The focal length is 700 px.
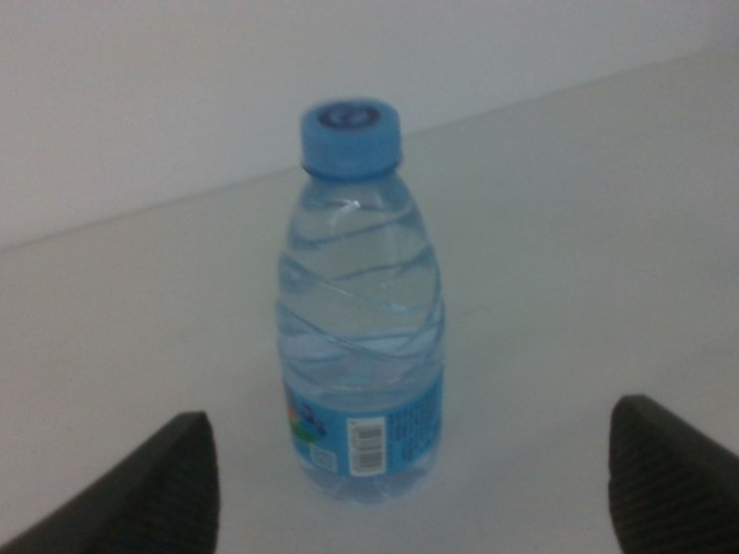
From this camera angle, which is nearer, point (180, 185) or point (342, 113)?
point (342, 113)

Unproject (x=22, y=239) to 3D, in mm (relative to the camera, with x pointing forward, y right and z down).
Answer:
(471, -228, -25)

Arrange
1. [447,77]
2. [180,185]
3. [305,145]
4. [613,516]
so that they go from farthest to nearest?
[447,77] > [180,185] > [305,145] > [613,516]

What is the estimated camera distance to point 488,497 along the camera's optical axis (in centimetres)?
30.2

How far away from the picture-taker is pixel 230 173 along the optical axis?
1.698ft

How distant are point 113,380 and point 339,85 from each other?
0.27 metres

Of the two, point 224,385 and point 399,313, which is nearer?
point 399,313

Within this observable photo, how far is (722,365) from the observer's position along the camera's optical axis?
0.36 metres

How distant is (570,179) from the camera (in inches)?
21.78

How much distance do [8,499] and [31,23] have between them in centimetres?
26.6

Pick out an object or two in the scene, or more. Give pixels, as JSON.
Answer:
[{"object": "bottle", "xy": [361, 308]}]

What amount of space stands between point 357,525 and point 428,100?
38.4 centimetres

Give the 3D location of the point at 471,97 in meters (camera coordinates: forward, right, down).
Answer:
(0.612, 0.090, -0.158)

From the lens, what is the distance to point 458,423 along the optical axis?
340mm

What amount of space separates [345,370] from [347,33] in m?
0.34

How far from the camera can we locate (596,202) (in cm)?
52.0

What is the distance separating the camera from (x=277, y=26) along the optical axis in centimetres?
48.2

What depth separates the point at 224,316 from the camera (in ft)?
1.39
